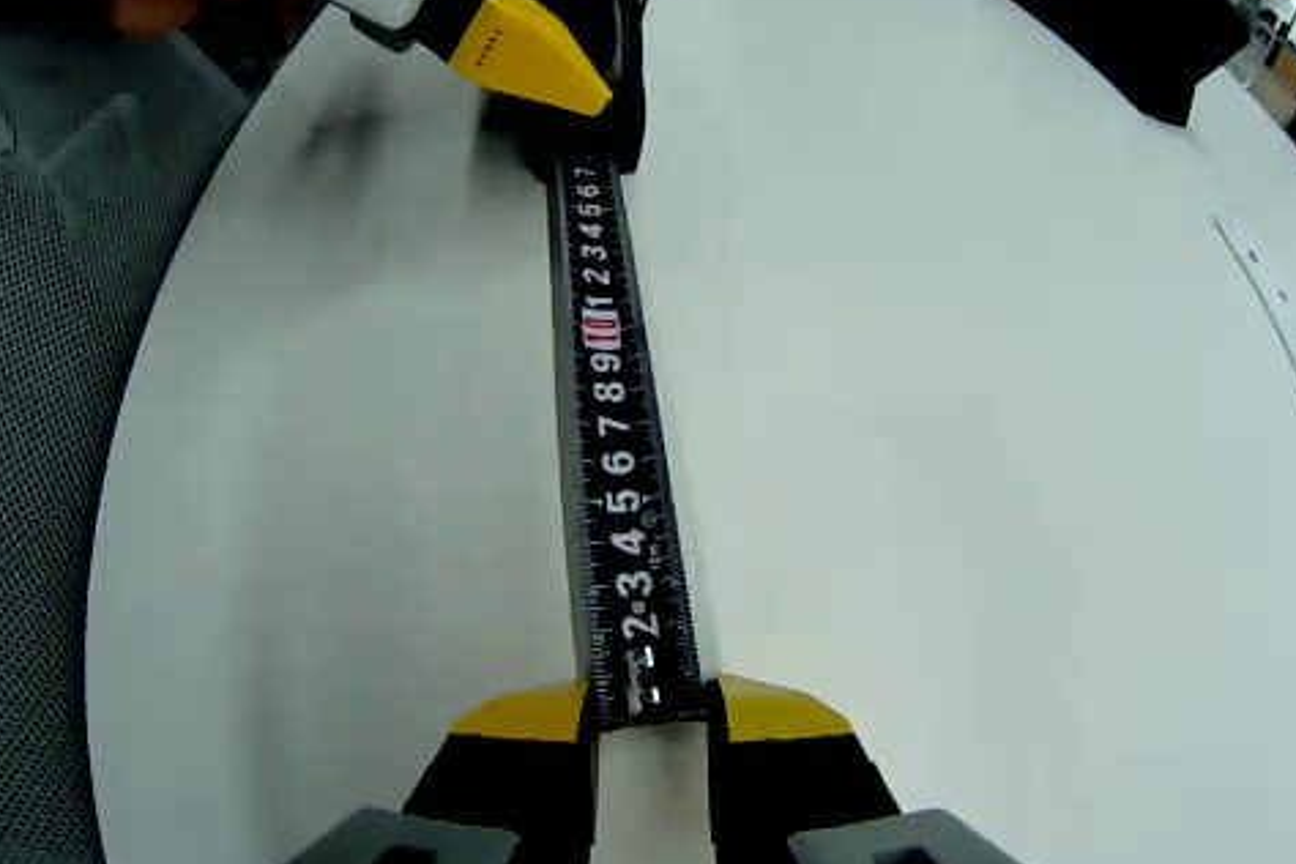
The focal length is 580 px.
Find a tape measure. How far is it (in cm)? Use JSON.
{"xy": [632, 600], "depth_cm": 12.2}
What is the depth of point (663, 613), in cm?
12.0
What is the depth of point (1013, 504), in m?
0.14
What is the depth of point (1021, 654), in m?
0.12
